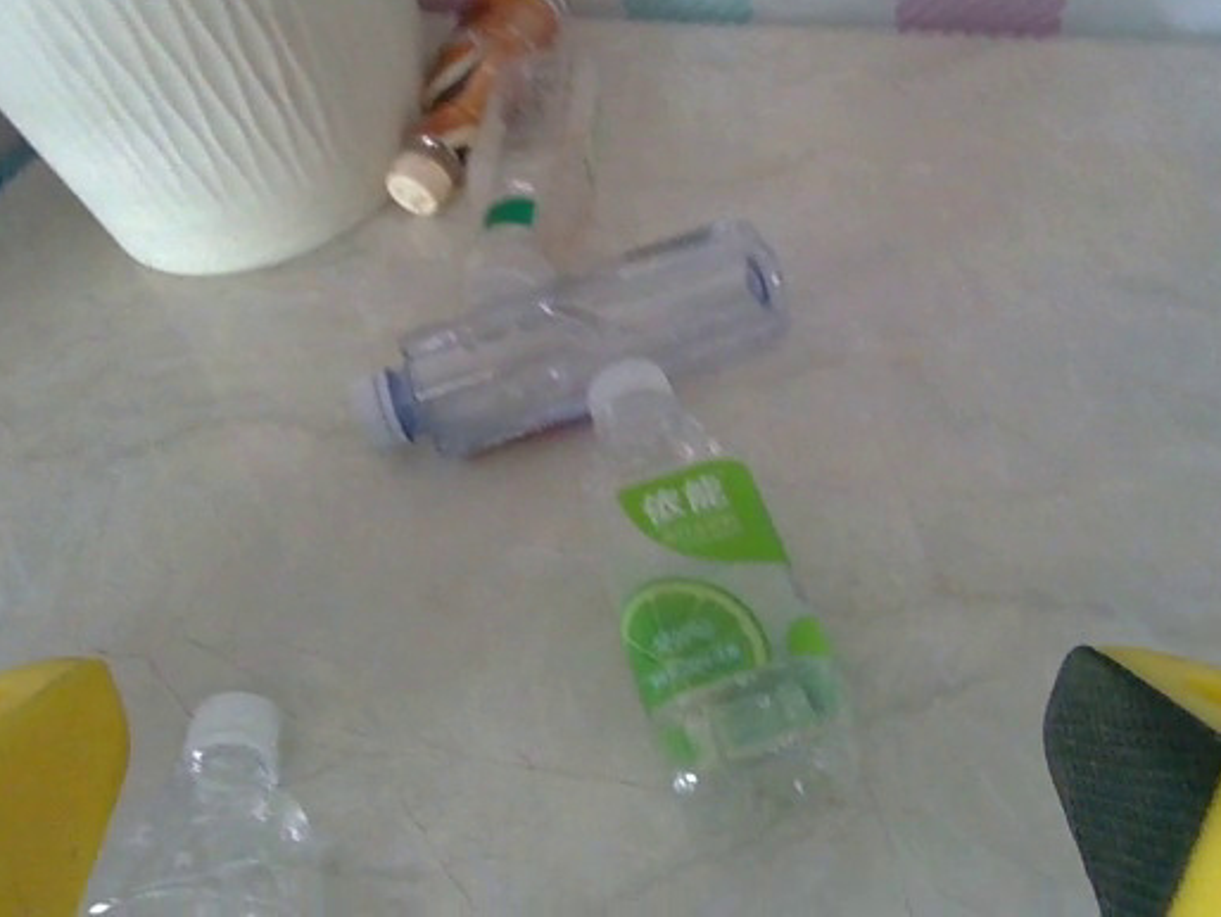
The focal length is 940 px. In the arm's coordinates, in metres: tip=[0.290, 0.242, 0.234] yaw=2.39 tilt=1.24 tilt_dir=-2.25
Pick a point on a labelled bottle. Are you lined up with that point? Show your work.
Labelled bottle: at (694, 300)
Going straight down, the gripper lands: below the picture
Error right in the picture: about 0.014 m
Error up in the picture: about 0.237 m
Picture right, in the arm's axes = (cos(yaw), sin(yaw)) = (cos(2.39), sin(2.39)) = (-0.731, 0.683)
Picture up, in the arm's axes = (-sin(yaw), cos(yaw)) = (-0.683, -0.731)
Move = error right * picture right + error up * picture up = 0.014 * (-0.731, 0.683) + 0.237 * (-0.683, -0.731) = (-0.172, -0.164) m
Target = tip + move = (0.290, 0.242) + (-0.172, -0.164) = (0.118, 0.078) m
Distance to move = sqrt((-0.172)^2 + (-0.164)^2) = 0.238 m
Lined up (within 0.02 m)? 0.238 >= 0.02, so no
